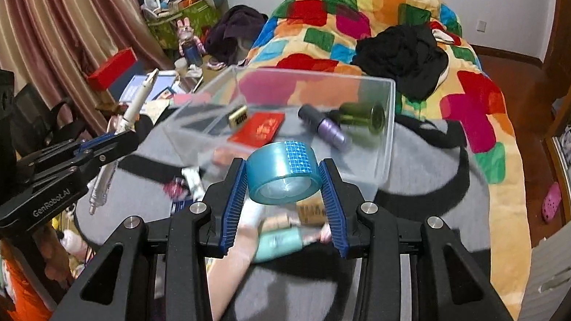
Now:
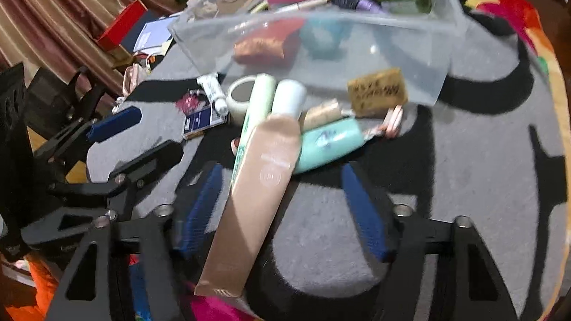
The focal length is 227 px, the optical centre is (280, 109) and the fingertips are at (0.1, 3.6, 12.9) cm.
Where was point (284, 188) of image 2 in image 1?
[244, 271]
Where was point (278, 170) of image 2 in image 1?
[241, 259]
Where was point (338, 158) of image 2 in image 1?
[282, 255]
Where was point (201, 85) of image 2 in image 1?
[185, 176]
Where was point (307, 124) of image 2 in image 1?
[263, 229]
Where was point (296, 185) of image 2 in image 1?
[253, 269]
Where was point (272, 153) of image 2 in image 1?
[238, 248]
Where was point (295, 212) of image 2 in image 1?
[251, 287]
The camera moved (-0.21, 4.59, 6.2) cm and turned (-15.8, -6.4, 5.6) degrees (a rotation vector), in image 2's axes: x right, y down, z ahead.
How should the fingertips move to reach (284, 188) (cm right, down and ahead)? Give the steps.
Same point in image 1: (244, 271)
Lens distortion: too large to triangulate
Depth by eye ≈ 13.0 cm
Right of the camera ≈ 0.3 cm
Down from the camera ≈ 4.7 cm
From the fingertips = (right, down, depth) - fingertips = (0.3, 4.7, 13.0) - (0.1, 3.6, 12.9) = (0.2, 1.1, 0.1) cm
Between the fingers? maybe
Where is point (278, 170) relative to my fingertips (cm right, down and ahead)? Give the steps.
Same point in image 1: (241, 259)
Lens distortion: too large to triangulate
Depth by eye ≈ 13.1 cm
Right of the camera = (x - centre x) * depth / focal length = (278 - 280) * 13.1 / 227 = -0.1 cm
Down from the camera = (y - centre y) * depth / focal length = (170 - 109) * 13.1 / 227 = 3.5 cm
From the fingertips = (right, down, depth) - fingertips = (-0.1, 3.5, 13.1) - (0.1, 3.6, 12.9) = (-0.2, -0.1, 0.2) cm
Between the fingers? yes
